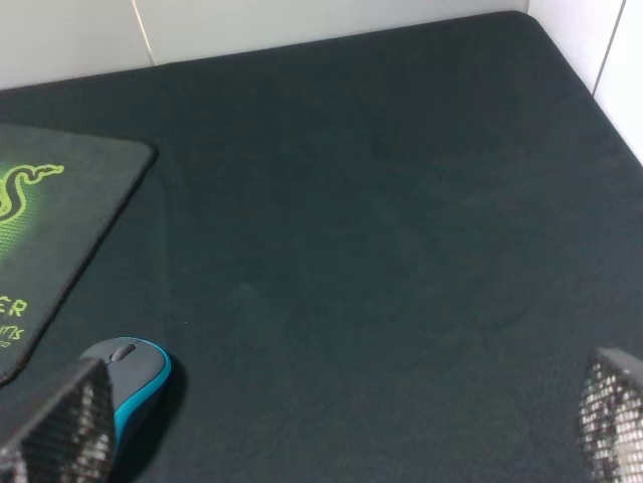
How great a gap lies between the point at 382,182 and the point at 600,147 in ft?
0.60

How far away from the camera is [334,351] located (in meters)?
0.41

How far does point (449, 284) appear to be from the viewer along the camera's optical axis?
432 millimetres

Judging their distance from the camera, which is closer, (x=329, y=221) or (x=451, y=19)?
(x=329, y=221)

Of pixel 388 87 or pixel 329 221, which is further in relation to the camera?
pixel 388 87

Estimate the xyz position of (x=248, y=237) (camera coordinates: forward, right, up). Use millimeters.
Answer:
(475, -55, 6)

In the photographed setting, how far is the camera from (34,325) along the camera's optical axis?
0.44m

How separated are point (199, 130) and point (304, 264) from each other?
0.641ft

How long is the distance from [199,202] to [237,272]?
8.5cm

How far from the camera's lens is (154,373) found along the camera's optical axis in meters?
0.38

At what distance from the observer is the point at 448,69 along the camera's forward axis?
0.60 metres

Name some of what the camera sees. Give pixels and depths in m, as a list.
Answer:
- mouse (135,376): 0.373 m

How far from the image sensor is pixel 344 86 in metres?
0.59

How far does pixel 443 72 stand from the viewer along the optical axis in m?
0.59

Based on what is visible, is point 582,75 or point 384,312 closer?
point 384,312

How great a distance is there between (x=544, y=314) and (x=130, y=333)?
286 millimetres

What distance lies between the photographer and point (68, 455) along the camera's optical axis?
95mm

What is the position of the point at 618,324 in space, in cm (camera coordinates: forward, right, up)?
(40.1, 19.7, -5.2)
